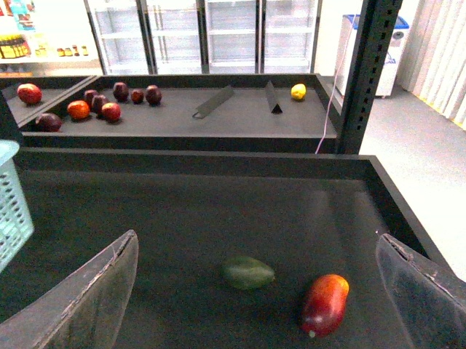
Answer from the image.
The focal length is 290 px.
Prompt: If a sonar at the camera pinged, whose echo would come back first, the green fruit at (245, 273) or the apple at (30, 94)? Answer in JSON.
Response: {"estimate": "the green fruit"}

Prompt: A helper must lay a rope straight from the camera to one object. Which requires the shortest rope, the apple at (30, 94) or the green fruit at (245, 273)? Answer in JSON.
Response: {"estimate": "the green fruit"}

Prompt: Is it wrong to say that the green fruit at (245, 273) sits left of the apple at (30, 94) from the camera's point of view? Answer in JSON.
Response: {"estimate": "yes"}

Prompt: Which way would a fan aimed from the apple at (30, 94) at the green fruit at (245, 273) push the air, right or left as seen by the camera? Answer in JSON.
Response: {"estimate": "right"}

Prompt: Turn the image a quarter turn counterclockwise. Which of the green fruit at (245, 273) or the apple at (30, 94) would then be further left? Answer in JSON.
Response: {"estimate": "the apple"}

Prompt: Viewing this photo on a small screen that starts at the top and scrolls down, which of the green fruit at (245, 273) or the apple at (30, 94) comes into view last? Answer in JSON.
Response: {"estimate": "the green fruit"}

